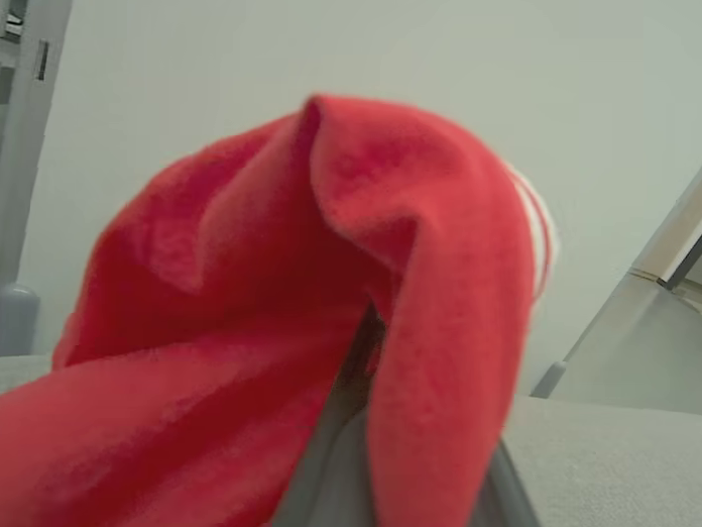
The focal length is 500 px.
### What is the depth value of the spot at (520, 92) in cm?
64.3

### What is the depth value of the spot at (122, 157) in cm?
53.4

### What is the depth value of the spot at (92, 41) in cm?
47.4

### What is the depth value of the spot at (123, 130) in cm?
52.1

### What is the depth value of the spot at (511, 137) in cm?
67.5

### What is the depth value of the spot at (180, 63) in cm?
50.5

